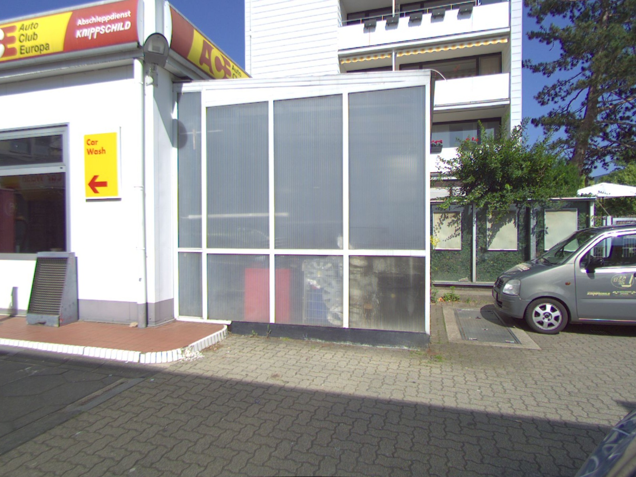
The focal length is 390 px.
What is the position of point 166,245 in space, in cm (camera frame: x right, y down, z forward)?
(-221, 10, 570)

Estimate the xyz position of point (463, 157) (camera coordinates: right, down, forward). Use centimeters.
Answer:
(314, -169, 860)

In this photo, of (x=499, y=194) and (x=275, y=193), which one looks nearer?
(x=275, y=193)

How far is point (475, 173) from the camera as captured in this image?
28.7 ft

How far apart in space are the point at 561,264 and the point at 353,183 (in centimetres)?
349

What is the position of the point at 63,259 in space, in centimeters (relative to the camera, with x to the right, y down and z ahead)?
(-368, 29, 562)

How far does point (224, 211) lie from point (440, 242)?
5.54 m

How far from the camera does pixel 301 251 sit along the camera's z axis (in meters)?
5.35

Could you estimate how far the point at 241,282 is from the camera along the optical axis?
5623mm

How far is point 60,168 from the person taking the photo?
5.86 metres

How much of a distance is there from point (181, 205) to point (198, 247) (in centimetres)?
66

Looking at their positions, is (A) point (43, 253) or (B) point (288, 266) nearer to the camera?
(B) point (288, 266)

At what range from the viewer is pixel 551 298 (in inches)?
234

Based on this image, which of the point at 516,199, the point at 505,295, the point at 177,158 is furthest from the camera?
the point at 516,199

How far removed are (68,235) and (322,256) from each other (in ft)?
12.6

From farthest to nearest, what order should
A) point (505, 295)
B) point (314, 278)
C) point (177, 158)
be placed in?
point (505, 295), point (177, 158), point (314, 278)

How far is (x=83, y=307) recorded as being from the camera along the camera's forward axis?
5769 millimetres

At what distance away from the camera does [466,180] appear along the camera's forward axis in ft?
27.7

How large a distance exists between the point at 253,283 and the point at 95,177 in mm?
2724

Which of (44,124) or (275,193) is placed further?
(44,124)

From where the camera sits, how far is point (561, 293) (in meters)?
6.04

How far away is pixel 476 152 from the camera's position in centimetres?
869

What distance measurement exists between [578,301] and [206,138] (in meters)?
5.91
